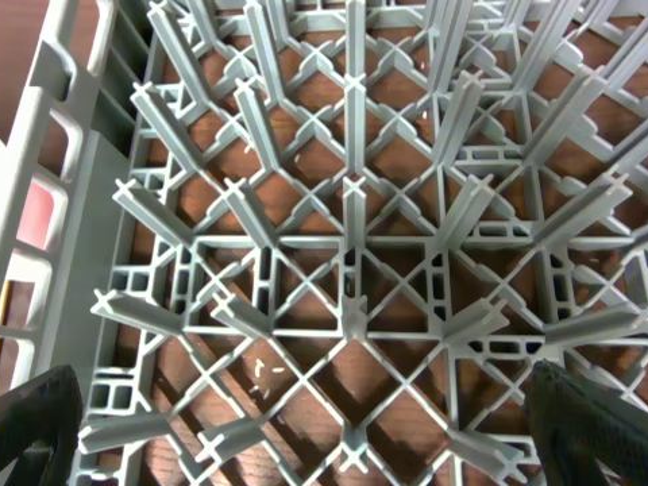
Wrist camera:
> From this vantage point, how far off is the surface at 525,222? (in cm)
25.4 cm
> From the camera's point of view, is the surface at 427,185 or the surface at 597,312 farther away?
The surface at 427,185
> Depth of the surface at 38,312 from the viewer? (in cm)
21.0 cm
> Roughly how far is the surface at 498,50 from the surface at 427,185 in the actual scene? (in cm)
11.3 cm
> Please identify which of the surface at 498,50 and the surface at 485,443 is nearest the camera.
The surface at 485,443
